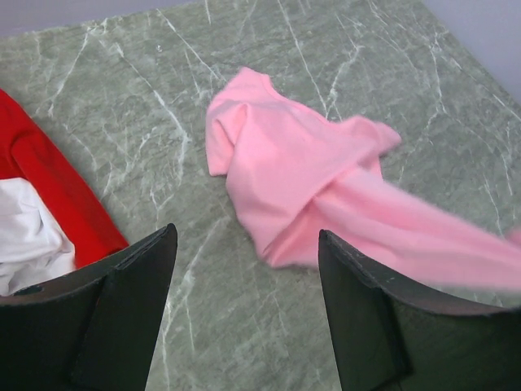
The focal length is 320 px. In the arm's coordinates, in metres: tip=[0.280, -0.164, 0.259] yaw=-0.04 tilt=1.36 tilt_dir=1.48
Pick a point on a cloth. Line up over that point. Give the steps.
Cloth: pixel (303, 173)
Spot straight below the gripper: (212, 308)
Offset right in the image: about 0.096 m
Offset up in the image: about 0.156 m
Image right, in the arm's axes = (cos(yaw), sin(yaw)) = (cos(-0.04), sin(-0.04)) = (0.999, -0.040)
Image up, in the arm's axes = (-sin(yaw), cos(yaw)) = (0.040, 0.999)
Move = offset right * image right + offset up * image up = 0.096 * (0.999, -0.040) + 0.156 * (0.040, 0.999) = (0.102, 0.152) m
New position = tip + move = (0.280, -0.164) + (0.102, 0.152) = (0.382, -0.012) m
Length of the move = sqrt(0.102^2 + 0.152^2) = 0.183 m
Already lined up (within 0.02 m)? 0.183 >= 0.02, so no
